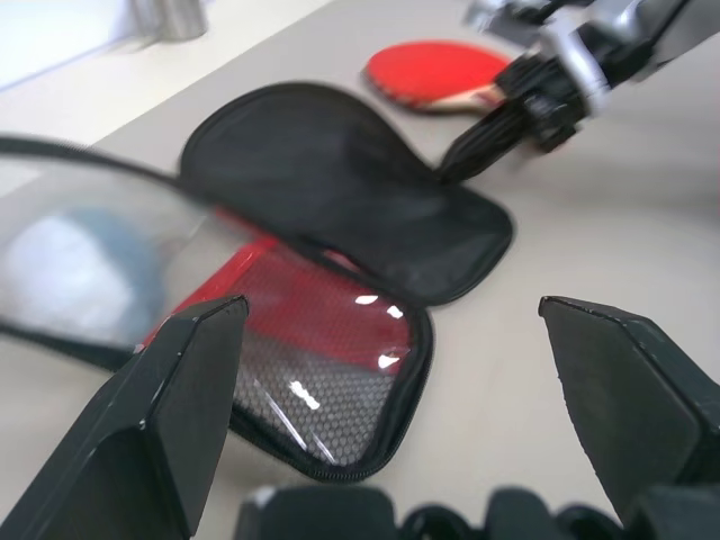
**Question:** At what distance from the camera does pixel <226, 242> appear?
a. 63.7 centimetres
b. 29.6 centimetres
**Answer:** b. 29.6 centimetres

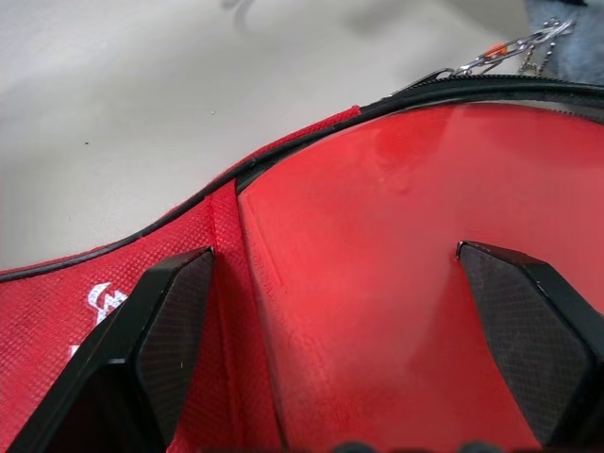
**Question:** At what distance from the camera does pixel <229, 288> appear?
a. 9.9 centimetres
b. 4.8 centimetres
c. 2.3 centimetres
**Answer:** a. 9.9 centimetres

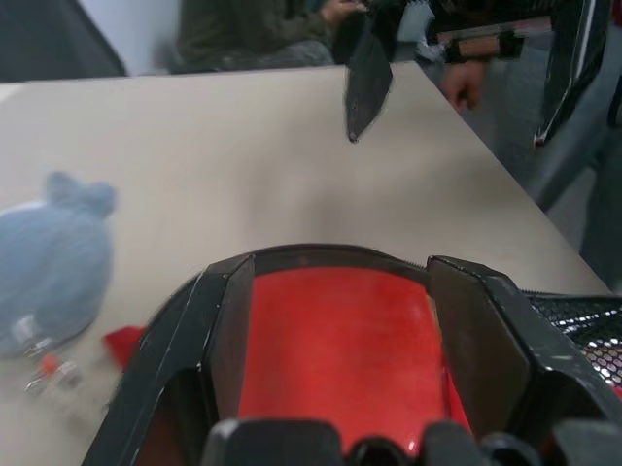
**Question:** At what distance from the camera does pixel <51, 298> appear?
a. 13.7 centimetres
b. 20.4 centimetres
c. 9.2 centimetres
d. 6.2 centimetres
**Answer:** b. 20.4 centimetres

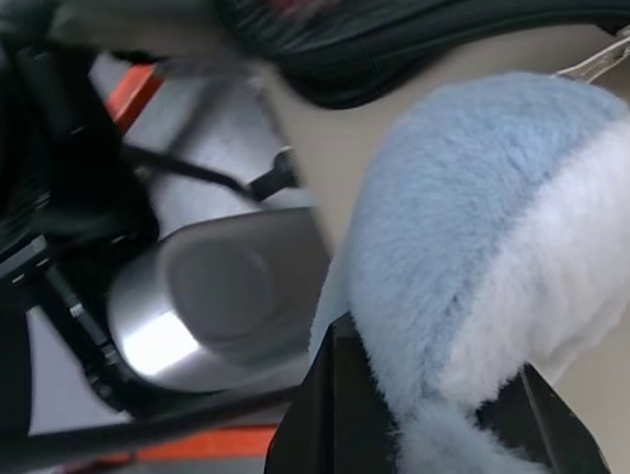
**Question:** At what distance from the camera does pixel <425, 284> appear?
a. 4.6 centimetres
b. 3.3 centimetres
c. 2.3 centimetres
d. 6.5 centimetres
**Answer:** d. 6.5 centimetres

